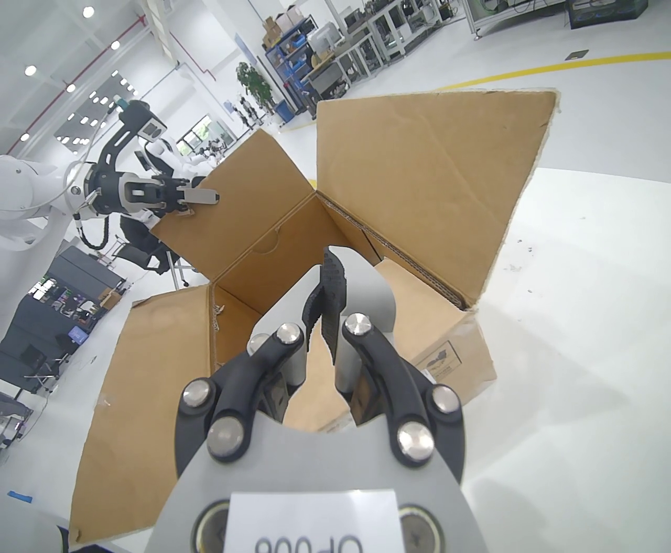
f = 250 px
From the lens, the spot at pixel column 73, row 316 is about 13 feet away.
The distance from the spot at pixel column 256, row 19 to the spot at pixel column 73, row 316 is 20 feet.
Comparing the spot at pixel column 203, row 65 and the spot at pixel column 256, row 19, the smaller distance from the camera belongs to the spot at pixel column 256, row 19.
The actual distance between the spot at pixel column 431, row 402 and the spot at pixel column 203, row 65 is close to 24 feet.
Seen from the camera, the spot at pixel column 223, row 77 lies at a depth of 18 feet.
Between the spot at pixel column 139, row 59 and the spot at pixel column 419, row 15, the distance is 18 feet.
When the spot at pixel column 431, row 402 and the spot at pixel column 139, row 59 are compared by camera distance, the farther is the spot at pixel column 139, row 59.
